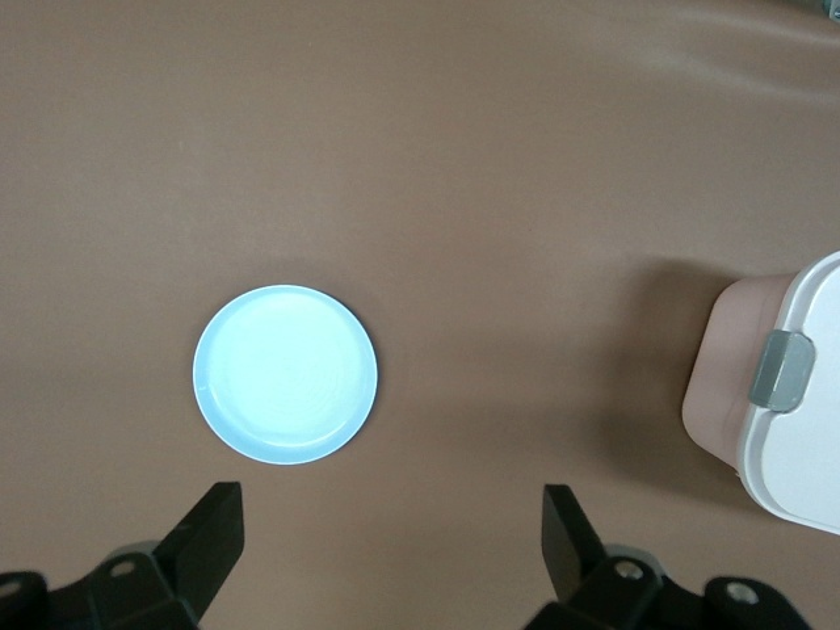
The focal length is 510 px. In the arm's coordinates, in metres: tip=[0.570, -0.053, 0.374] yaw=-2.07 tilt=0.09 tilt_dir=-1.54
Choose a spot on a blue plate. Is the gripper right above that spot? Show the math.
Blue plate: at (284, 368)
Going straight down, the gripper lands at: (387, 365)
Error right in the image ~ -0.108 m
Error up in the image ~ -0.001 m
Image right, in the arm's axes = (cos(yaw), sin(yaw)) = (cos(-2.07), sin(-2.07)) = (-0.479, -0.878)
Image up, in the arm's axes = (-sin(yaw), cos(yaw)) = (0.878, -0.479)
Move = error right * image right + error up * image up = -0.108 * (-0.479, -0.878) + (-0.001) * (0.878, -0.479) = (0.051, 0.095) m
New position = tip + move = (0.570, -0.053) + (0.051, 0.095) = (0.621, 0.042) m
Length of the move = sqrt(0.051**2 + 0.095**2) = 0.108 m
Lined up (within 0.02 m)? 0.108 >= 0.02, so no
